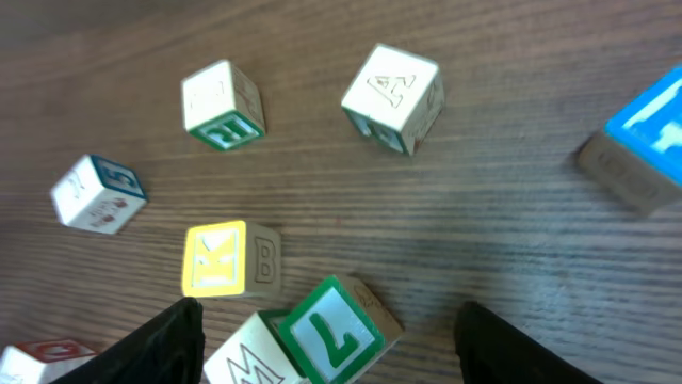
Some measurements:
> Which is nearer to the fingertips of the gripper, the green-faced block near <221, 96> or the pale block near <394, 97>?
the pale block
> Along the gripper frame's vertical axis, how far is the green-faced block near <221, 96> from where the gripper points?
up by 1.7 inches
